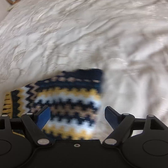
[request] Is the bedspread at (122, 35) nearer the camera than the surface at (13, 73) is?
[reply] Yep
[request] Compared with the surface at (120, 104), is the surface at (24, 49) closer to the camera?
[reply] Nope
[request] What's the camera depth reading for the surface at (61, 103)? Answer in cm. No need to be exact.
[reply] ~21 centimeters
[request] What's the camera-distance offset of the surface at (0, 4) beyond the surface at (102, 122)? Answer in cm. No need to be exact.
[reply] ~79 centimeters
